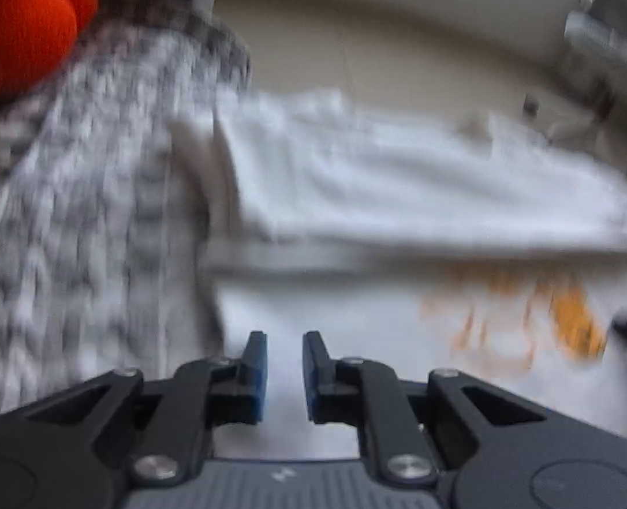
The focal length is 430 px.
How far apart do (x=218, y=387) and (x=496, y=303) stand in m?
0.181

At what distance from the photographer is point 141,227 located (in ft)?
0.647

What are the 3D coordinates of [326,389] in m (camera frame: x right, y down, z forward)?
(0.003, 0.033, 0.102)

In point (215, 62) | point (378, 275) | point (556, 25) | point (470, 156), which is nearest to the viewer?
point (378, 275)

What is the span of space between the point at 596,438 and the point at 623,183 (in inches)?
18.20

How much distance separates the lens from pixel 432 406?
0.294 ft

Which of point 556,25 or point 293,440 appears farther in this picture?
point 556,25

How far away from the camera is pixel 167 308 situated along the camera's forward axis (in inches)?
6.92

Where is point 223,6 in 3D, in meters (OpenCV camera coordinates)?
(-0.345, -0.992, 1.496)

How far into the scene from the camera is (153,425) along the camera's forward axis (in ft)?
0.228

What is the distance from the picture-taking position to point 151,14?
1.322 feet

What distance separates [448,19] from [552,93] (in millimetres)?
609

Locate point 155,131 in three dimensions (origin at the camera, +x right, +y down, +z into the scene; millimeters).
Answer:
(-103, -81, 262)

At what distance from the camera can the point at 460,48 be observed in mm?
1757

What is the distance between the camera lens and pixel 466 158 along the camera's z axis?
29.4cm

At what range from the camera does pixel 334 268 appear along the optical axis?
203 millimetres

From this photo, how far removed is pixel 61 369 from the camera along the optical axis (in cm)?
14.7

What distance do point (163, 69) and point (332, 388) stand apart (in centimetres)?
34.3

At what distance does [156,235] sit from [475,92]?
1.541 meters

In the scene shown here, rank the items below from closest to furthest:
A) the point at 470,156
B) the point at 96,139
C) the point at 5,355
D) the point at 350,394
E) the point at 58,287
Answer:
the point at 350,394, the point at 5,355, the point at 58,287, the point at 96,139, the point at 470,156

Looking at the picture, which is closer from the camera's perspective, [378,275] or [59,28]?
[378,275]

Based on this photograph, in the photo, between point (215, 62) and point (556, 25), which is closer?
point (215, 62)

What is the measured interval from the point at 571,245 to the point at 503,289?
0.079 metres
